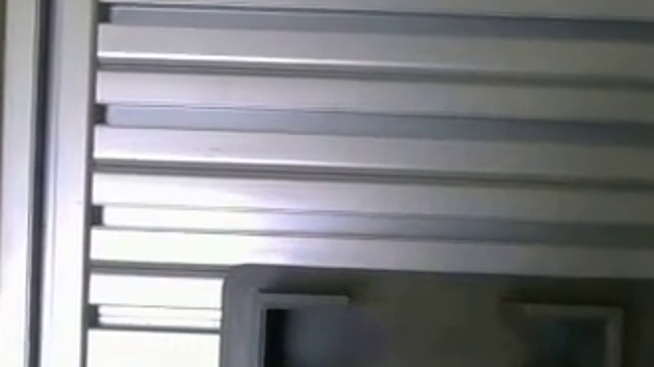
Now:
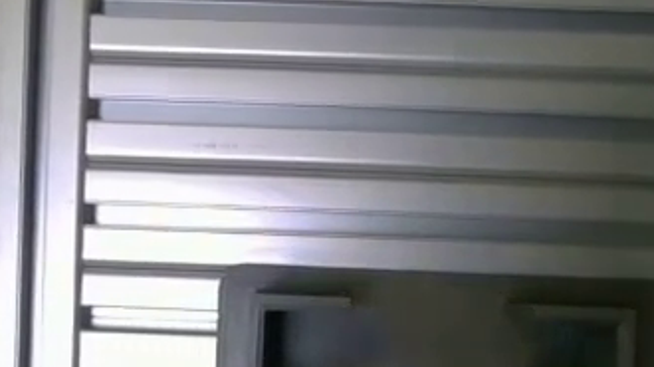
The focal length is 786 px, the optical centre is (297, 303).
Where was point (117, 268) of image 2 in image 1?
[124, 268]
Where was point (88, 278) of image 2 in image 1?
[95, 278]
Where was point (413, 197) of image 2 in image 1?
[409, 199]
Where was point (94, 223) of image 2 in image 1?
[101, 224]
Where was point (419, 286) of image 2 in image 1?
[415, 285]
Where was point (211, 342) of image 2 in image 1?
[214, 339]
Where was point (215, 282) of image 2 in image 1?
[218, 282]
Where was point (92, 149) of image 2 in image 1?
[99, 153]
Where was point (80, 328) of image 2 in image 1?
[87, 326]
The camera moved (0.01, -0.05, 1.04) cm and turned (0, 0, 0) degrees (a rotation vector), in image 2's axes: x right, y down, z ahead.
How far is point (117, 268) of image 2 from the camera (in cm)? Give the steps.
In image 1: (124, 268)
Lens distortion: small
With the camera's turn undone = (124, 268) rotated by (0, 0, 0) degrees = (124, 268)
Shift in x = 124 - 117 = 7 px, too small to triangulate
Depth by eye: about 30.1 cm
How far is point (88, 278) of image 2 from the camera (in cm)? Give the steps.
In image 1: (95, 278)
Lens distortion: small
With the camera's turn undone = (95, 278) rotated by (0, 0, 0) degrees = (95, 278)
Shift in x = 95 - 88 = 7 px, too small to triangulate
Depth by eye: about 30.1 cm
